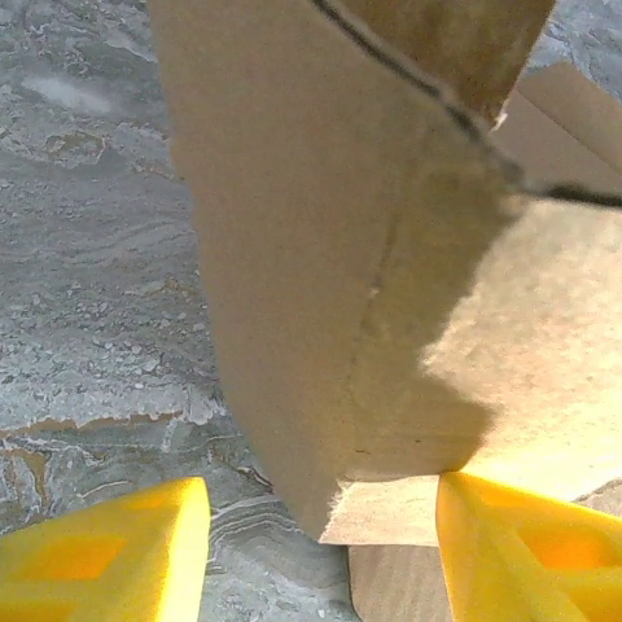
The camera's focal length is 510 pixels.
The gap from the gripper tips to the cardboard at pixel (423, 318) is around 0.050 metres.
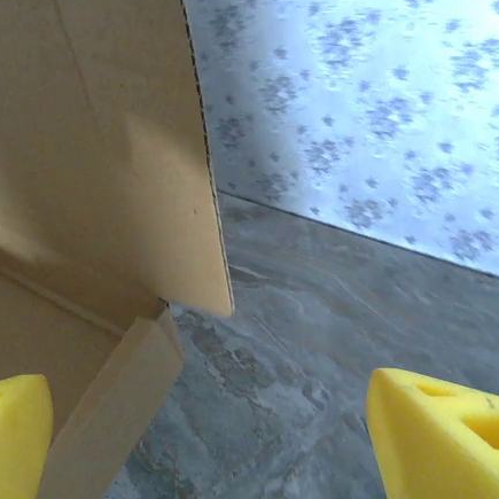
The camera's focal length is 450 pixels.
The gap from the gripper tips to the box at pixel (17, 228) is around 0.181 metres.
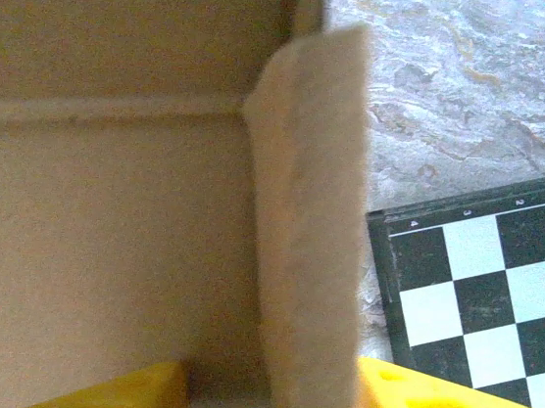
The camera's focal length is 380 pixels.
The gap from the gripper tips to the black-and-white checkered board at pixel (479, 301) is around 0.236 metres.
